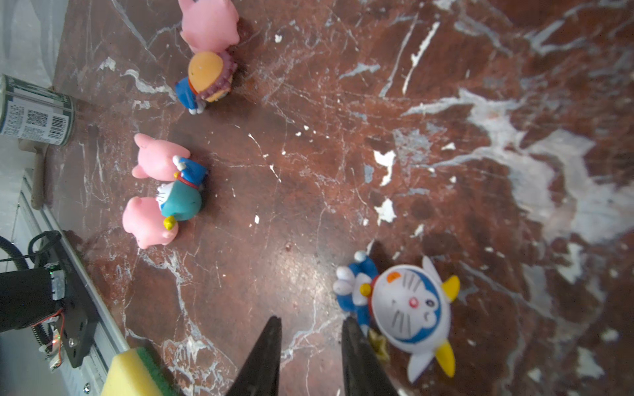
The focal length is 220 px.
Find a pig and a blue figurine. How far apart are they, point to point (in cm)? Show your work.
Pig: pixel (144, 220), depth: about 17.1 cm
Blue figurine: pixel (179, 198), depth: about 15.6 cm
Difference across the image: about 3.9 cm
Depth difference = 17.1 - 15.6 = 1.5 cm
Straight-line distance = sqrt(difference across the image^2 + depth difference^2) = sqrt(3.9^2 + 1.5^2) = 4.2 cm
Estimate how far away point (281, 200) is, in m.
0.142
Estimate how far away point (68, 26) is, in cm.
36.1
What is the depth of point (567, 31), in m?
0.083
